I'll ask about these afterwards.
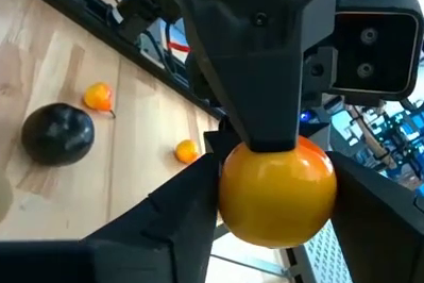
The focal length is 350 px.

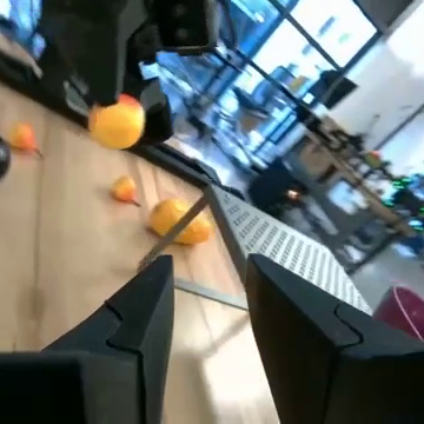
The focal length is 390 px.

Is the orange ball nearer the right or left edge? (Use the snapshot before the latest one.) Right.
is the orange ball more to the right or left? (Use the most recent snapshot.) Left.
